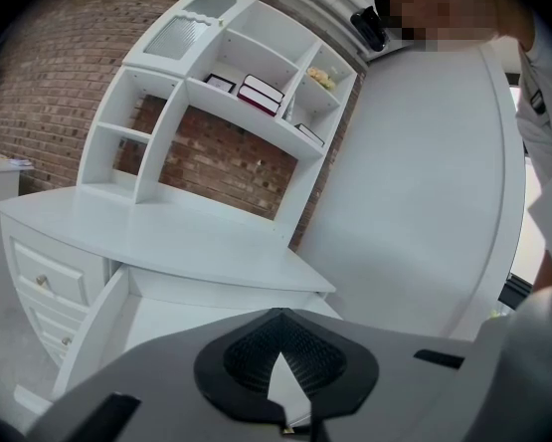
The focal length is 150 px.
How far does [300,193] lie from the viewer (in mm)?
787

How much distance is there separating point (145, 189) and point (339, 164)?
118.2cm

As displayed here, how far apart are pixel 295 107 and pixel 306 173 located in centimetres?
45.1

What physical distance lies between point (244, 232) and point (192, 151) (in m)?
0.530

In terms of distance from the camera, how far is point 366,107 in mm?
956

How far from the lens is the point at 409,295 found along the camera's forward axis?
1.558ft

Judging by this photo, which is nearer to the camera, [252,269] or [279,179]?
[252,269]

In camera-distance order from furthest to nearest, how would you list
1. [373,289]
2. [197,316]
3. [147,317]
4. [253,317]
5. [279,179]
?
1. [279,179]
2. [373,289]
3. [197,316]
4. [147,317]
5. [253,317]

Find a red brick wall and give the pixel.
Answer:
[39,98]

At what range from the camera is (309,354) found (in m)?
0.065

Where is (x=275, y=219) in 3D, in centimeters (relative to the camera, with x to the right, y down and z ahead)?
(-0.6, -1.0, 95.3)

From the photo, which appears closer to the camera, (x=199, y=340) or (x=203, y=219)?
(x=199, y=340)

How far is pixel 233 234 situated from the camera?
60.0cm

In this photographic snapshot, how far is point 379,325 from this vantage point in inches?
20.75

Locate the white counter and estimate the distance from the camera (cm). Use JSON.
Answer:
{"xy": [159, 241], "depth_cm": 31.5}

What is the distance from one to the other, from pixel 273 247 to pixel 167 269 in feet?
1.472

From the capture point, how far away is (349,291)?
725mm

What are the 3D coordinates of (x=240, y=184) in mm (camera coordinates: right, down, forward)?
(-213, -219, 882)

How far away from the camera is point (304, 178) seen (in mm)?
797
